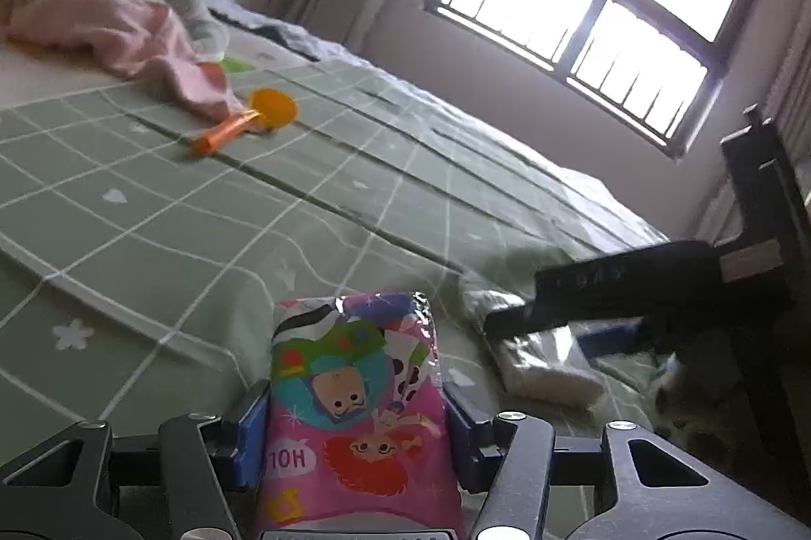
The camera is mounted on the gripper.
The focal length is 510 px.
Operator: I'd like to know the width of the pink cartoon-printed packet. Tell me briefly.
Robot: 0.043 m
